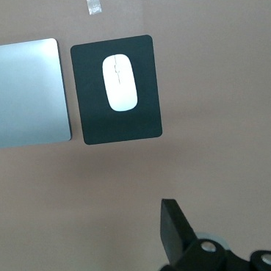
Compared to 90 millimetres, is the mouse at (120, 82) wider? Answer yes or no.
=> No
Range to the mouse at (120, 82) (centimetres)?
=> 57.6
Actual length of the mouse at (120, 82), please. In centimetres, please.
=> 11.3
